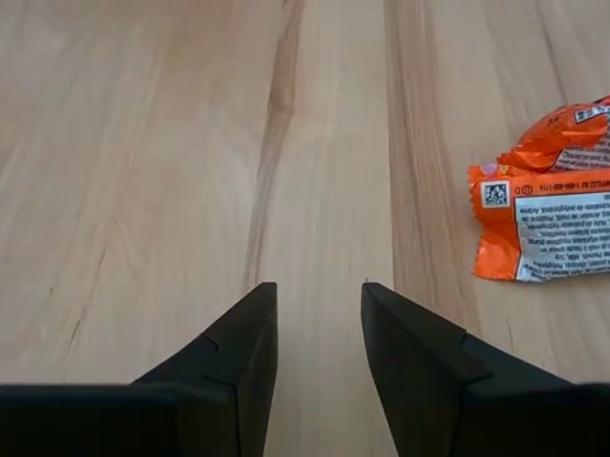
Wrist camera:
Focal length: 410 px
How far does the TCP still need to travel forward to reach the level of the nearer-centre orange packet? 2.1 cm
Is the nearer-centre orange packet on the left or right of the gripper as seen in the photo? right
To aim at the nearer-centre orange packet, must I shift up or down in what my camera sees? up
